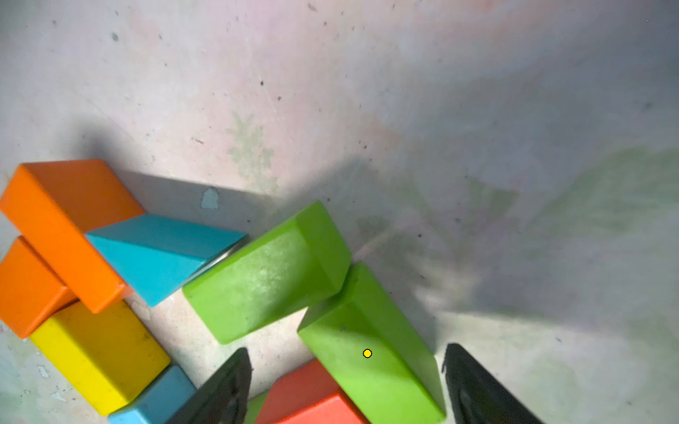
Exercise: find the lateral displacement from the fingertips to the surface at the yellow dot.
0.4 in to the right

